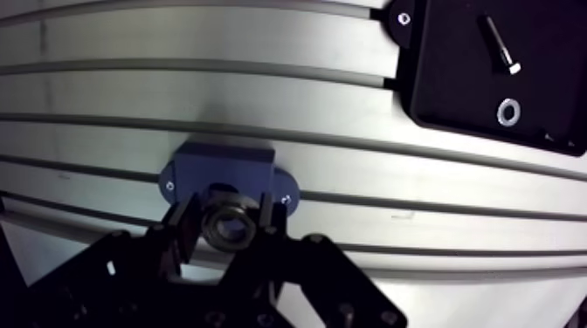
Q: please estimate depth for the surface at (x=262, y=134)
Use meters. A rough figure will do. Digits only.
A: 0.26
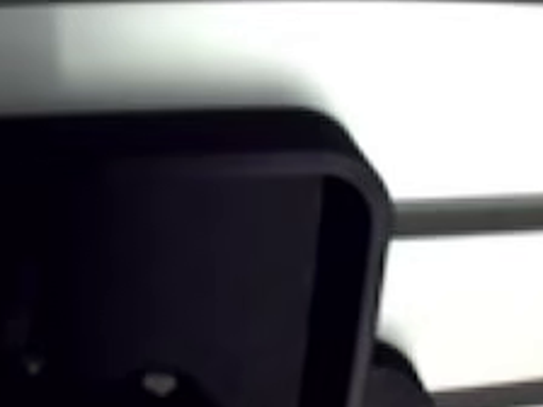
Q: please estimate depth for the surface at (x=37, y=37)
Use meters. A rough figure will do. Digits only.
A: 0.16
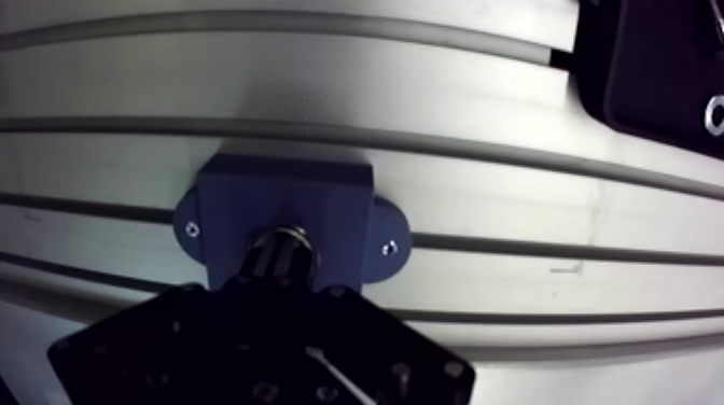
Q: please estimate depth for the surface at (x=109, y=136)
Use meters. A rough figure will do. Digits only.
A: 0.18
